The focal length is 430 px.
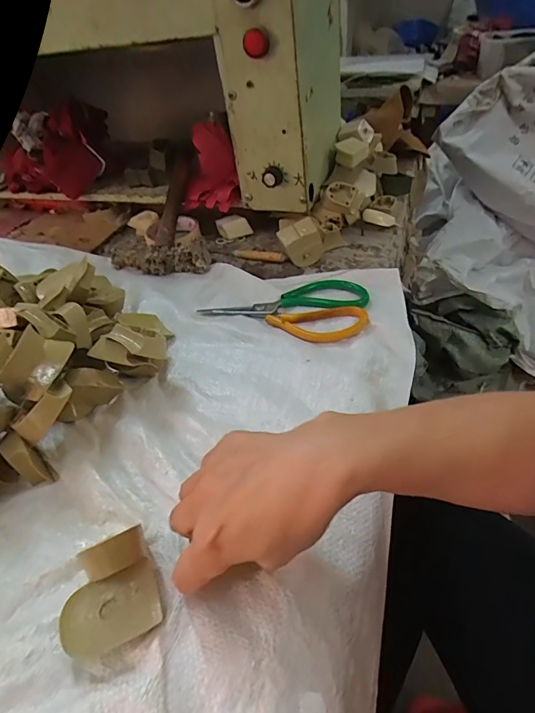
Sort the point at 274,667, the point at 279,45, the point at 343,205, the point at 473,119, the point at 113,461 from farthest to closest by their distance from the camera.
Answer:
the point at 473,119 > the point at 343,205 > the point at 279,45 > the point at 113,461 > the point at 274,667

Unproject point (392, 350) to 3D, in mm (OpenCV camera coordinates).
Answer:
(130, -6, 444)

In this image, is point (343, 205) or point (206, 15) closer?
point (206, 15)

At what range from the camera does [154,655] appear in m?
0.252

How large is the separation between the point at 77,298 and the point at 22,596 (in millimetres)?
276

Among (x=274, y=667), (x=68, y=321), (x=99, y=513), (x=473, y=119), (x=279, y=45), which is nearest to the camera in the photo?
(x=274, y=667)

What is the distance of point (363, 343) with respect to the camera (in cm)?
44.1

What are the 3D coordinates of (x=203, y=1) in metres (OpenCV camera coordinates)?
(-0.071, -0.398, 0.480)

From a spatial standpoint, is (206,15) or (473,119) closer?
(206,15)

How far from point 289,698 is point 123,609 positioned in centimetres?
10.9

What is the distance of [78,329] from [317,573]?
322 millimetres

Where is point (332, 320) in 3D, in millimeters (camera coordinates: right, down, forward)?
(72, -40, 473)

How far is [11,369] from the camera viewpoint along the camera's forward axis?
1.098ft

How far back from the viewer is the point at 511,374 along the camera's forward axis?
989 millimetres

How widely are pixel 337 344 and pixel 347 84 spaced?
1.105 m

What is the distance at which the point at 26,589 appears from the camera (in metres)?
0.299

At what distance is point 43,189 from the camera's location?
2.491ft

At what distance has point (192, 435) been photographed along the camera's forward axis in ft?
1.227

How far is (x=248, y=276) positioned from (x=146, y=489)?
0.290 m

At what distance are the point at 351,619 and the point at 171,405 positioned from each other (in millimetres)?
228

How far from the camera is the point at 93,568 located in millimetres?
269

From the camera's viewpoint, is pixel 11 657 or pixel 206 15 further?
pixel 206 15

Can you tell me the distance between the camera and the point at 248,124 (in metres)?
0.555
